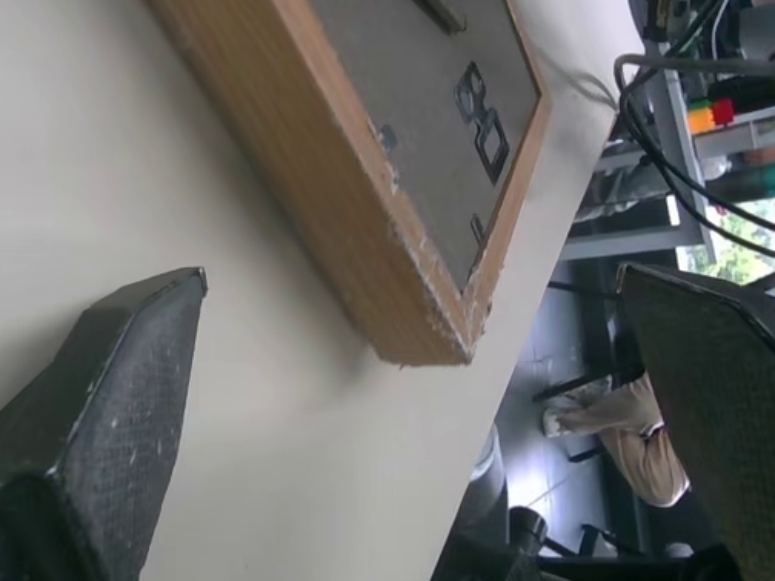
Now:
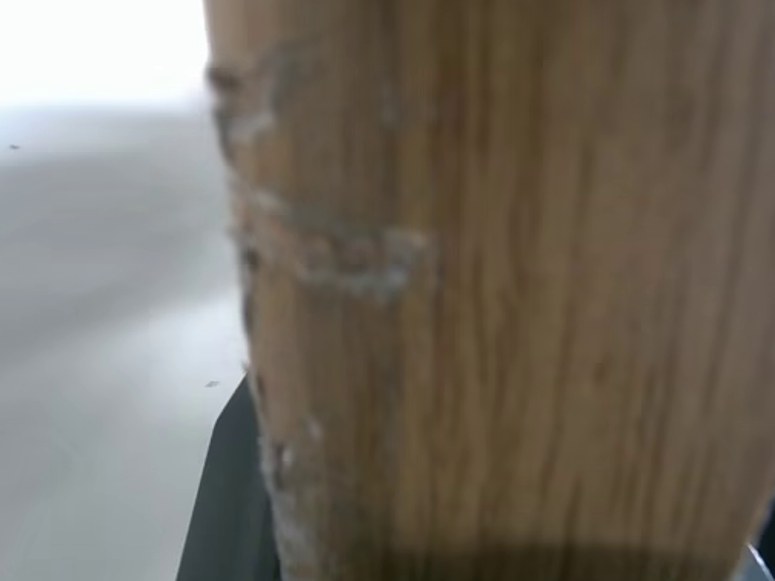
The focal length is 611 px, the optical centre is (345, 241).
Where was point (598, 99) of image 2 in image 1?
out of view
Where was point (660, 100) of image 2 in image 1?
out of view
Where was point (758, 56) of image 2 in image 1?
out of view
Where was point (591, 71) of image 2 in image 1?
out of view
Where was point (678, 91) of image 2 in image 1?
out of view
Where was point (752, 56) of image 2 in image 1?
out of view
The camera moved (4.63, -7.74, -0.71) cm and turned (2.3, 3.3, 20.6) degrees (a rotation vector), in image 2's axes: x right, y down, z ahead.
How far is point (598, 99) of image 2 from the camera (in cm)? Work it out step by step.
In image 1: out of view, so can't triangulate
Depth ≈ 3.9 cm
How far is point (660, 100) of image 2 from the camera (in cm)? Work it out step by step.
In image 1: out of view, so can't triangulate
Depth ≈ 3.9 cm
